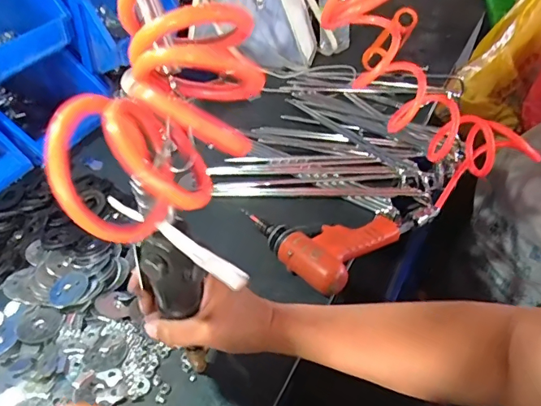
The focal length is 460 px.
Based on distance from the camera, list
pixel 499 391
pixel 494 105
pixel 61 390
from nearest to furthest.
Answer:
pixel 499 391 < pixel 61 390 < pixel 494 105

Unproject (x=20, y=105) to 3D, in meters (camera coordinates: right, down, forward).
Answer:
(-0.525, -0.206, 0.974)

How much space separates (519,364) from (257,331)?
8.13 inches

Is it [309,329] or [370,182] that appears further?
[370,182]

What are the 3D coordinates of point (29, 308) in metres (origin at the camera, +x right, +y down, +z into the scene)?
(-0.274, 0.121, 0.528)

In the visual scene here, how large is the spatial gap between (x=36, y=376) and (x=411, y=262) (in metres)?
0.667

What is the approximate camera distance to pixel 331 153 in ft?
2.400

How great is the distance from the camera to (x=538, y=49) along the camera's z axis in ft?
3.416

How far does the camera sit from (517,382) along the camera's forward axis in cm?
36.1

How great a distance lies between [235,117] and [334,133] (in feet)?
0.589

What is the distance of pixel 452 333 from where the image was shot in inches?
14.82

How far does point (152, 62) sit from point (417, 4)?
3.493 feet

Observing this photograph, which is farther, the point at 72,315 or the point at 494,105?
the point at 494,105

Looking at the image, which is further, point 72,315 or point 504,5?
point 504,5

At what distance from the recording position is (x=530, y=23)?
1.015 m

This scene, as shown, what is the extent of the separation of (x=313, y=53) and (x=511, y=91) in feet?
1.475

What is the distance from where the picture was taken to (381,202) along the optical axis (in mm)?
636

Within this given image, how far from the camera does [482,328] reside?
371 millimetres

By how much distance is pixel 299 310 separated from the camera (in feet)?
1.323

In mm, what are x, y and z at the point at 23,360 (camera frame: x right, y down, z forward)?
(-257, 164, 483)

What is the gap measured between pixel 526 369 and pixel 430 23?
3.108 feet

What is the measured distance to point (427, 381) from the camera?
0.384 m

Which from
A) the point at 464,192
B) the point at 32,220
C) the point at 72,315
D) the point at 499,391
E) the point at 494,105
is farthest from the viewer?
the point at 494,105
